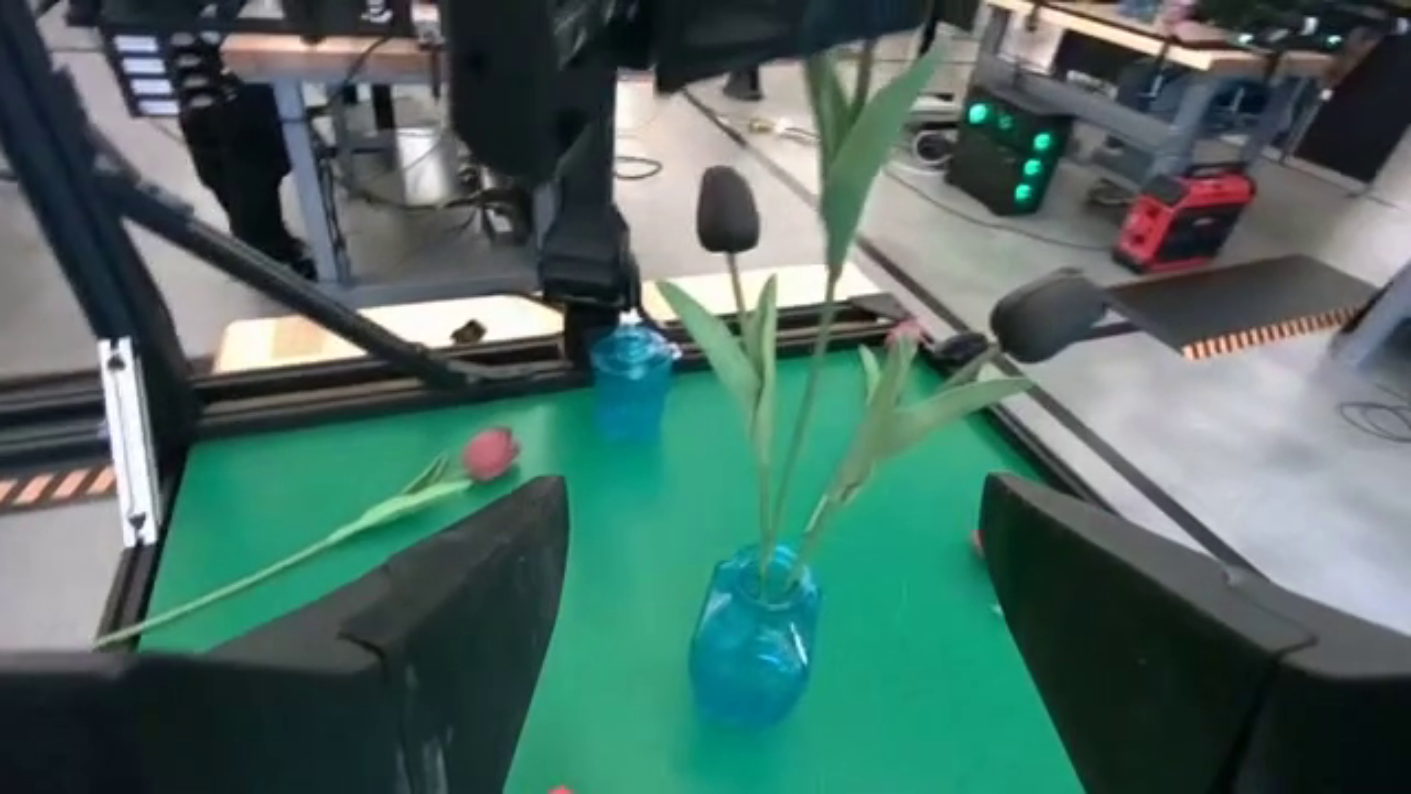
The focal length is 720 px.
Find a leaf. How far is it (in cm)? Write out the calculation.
Pixel: (708, 329)
Edge pixels: (676, 285), (755, 399)
Size in pixels = sqrt((755 - 676)^2 + (399 - 285)^2) = 139 px
Physical size ≈ 6.9 cm
Distance = focal length * physical size / size in pixels = 720 * 6.9 / 139 = 35.7 cm
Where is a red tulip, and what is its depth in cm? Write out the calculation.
Pixel: (492, 448)
Edge pixels: (464, 466), (515, 441)
Size in pixels = sqrt((515 - 464)^2 + (466 - 441)^2) = 57 px
Physical size ≈ 4.6 cm
Distance = focal length * physical size / size in pixels = 720 * 4.6 / 57 = 58.1 cm
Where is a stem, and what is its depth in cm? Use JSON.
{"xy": [325, 543], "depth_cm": 53.3}
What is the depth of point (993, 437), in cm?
71.2
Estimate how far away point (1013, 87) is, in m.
3.38
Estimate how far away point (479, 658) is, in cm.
7.5
